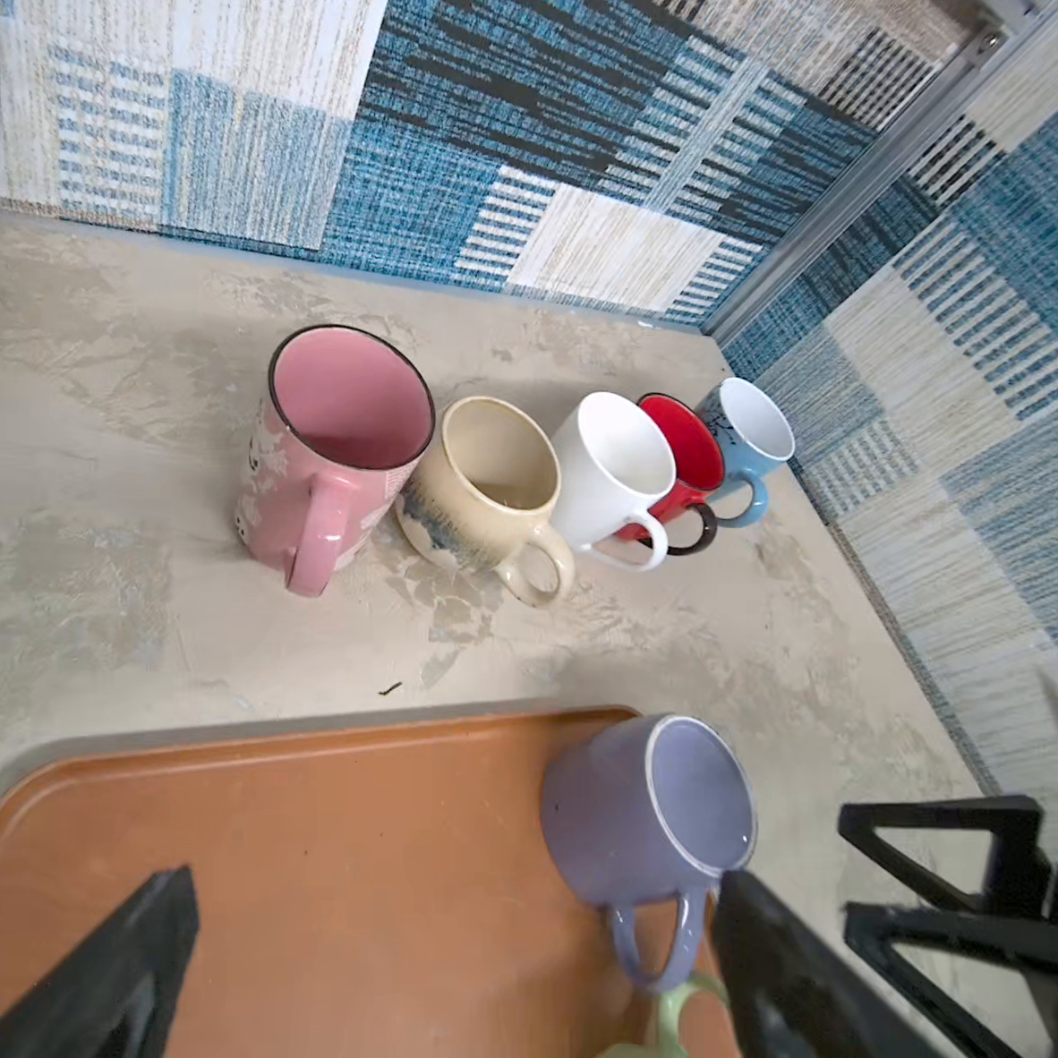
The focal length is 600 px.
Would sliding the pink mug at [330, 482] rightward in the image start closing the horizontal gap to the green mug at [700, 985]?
yes
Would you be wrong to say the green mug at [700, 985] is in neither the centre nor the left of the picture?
no
